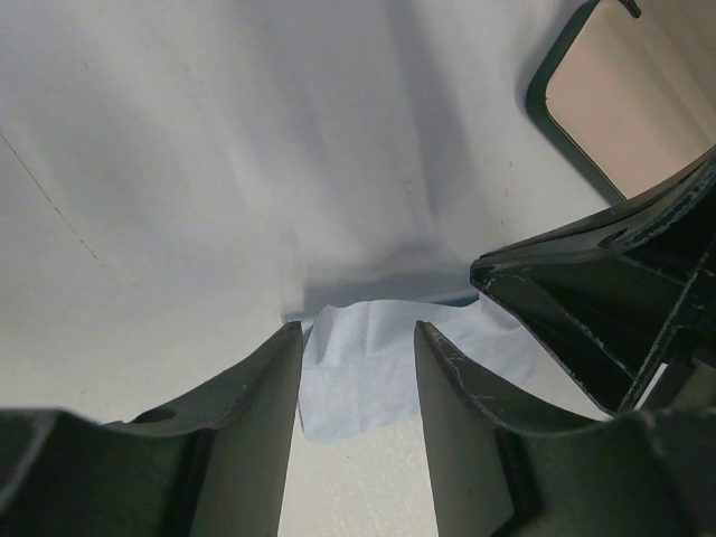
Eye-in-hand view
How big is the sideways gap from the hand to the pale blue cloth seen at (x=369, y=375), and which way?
right 0.6 centimeters
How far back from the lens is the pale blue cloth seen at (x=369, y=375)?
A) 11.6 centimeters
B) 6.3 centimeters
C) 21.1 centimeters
C)
